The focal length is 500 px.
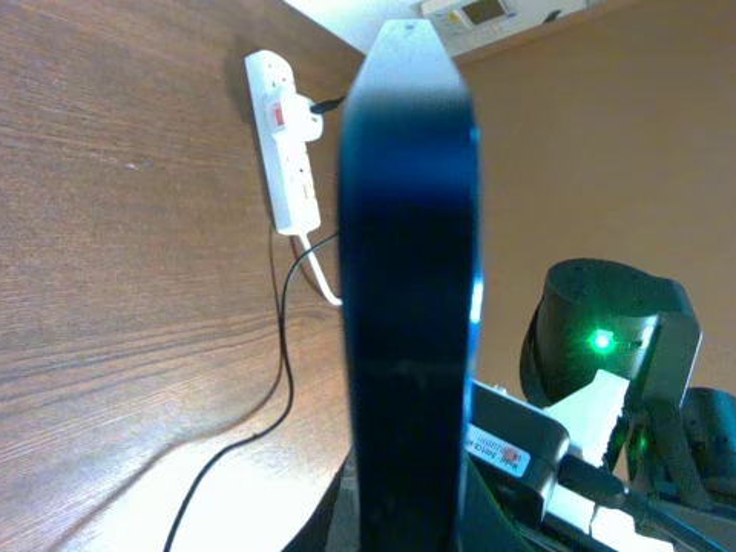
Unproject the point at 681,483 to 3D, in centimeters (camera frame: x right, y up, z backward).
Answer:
(14.7, -9.7, -21.9)

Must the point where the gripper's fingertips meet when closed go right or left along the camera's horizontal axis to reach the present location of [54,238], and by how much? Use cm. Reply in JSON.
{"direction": "left", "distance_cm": 22.1}

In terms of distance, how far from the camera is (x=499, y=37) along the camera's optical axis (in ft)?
2.780

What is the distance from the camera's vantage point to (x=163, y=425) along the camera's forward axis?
40.6 cm

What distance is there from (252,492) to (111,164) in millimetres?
312

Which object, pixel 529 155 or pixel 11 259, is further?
pixel 529 155

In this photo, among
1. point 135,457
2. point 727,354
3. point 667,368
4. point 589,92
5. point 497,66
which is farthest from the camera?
point 497,66

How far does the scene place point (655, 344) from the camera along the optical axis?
0.702ft

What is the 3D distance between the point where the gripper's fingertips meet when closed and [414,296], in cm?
5.9

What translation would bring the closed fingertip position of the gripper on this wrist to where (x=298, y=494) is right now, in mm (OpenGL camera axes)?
(-80, -197, -437)

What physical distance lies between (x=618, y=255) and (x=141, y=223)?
70.6 centimetres

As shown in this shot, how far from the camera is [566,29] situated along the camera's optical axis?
0.824 metres

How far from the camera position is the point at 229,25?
55.6 cm

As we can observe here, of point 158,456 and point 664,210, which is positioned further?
point 664,210

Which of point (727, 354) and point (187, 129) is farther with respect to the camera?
point (727, 354)

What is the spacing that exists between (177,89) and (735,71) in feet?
2.575

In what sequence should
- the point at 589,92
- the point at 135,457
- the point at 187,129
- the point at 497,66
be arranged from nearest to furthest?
the point at 135,457, the point at 187,129, the point at 589,92, the point at 497,66

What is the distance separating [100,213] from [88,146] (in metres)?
0.052

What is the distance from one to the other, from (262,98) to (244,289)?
0.704 feet

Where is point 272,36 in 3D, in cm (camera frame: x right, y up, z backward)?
(-11.7, 29.7, -62.6)

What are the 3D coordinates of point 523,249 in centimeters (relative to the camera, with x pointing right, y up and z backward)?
(27.8, 4.8, -86.5)

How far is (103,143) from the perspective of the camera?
1.319 feet

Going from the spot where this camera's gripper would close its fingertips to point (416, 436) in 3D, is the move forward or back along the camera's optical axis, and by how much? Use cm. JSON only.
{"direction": "back", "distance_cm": 4.4}

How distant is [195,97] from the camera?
0.496 m

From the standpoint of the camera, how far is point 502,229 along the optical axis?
2.891 feet

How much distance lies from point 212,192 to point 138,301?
13.7 cm

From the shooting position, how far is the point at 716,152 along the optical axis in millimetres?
722
